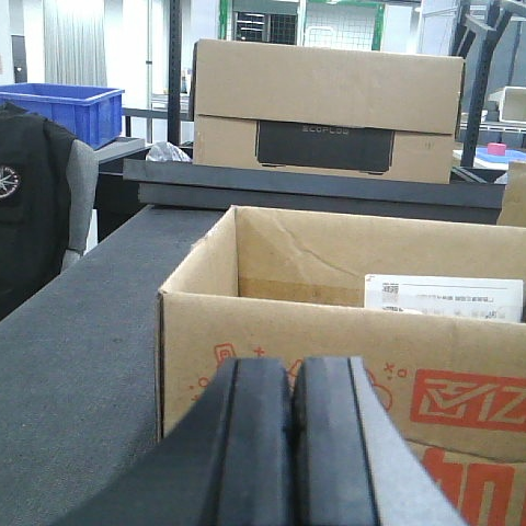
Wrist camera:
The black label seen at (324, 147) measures 7.5 centimeters across.
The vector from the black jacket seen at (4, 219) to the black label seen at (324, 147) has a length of 64.9 centimeters.
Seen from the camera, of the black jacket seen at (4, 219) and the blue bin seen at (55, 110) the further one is the blue bin.
